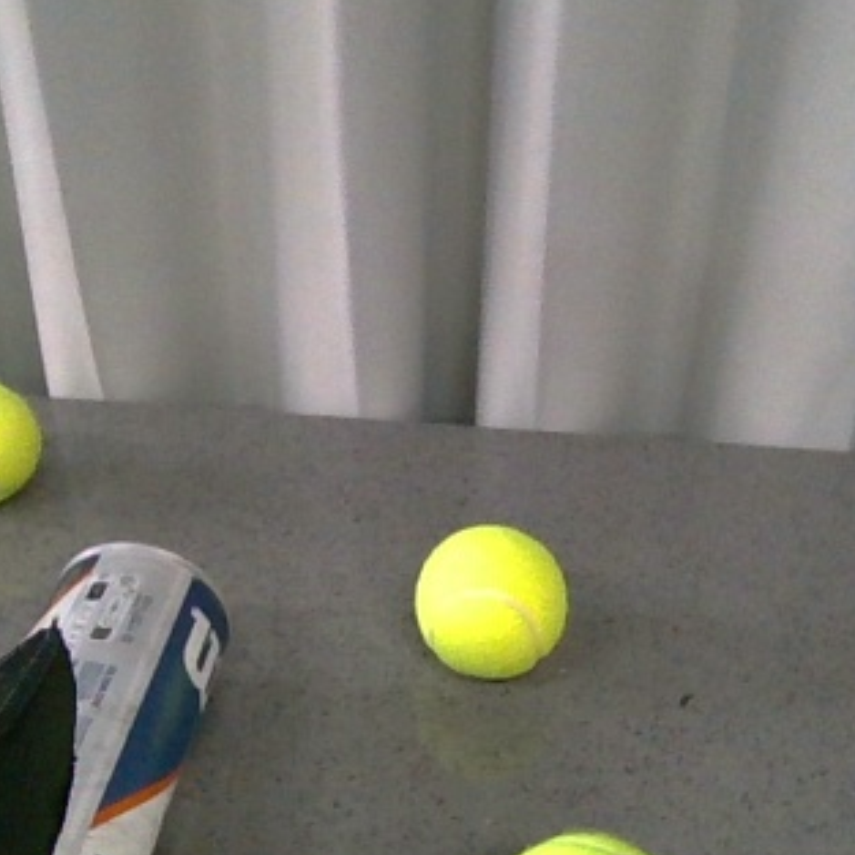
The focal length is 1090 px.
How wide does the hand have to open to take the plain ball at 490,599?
Roughly 6.7 cm
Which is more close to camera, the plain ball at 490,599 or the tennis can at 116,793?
The tennis can
